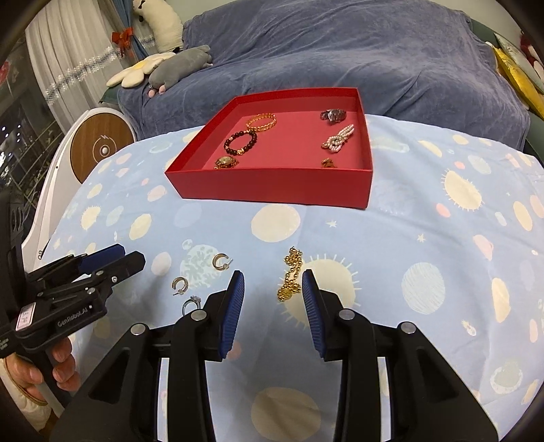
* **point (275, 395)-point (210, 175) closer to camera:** point (275, 395)
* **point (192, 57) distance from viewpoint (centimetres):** 90.3
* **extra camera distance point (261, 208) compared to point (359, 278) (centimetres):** 7.0
